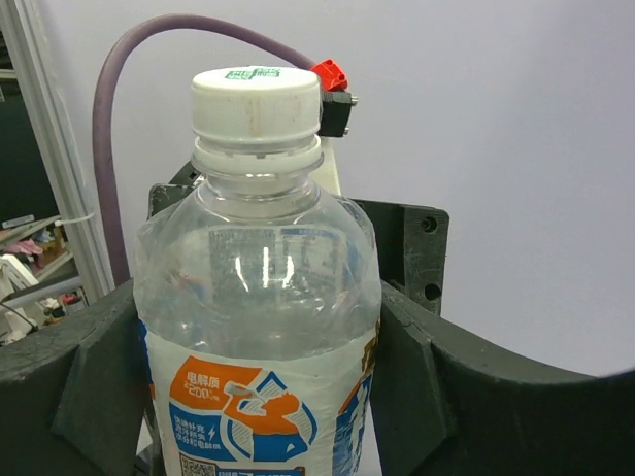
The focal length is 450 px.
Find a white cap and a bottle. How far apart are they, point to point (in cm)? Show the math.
White cap: at (257, 104), depth: about 9.1 cm
Bottle: at (257, 279), depth: about 9.4 cm
Gap across the image: about 3.6 cm
Depth gap = 9.4 - 9.1 = 0.3 cm
Straight-line distance = sqrt(gap across the image^2 + depth gap^2) = sqrt(3.6^2 + 0.3^2) = 3.6 cm
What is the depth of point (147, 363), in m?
0.117
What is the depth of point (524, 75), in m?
0.534
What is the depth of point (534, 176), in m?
0.569
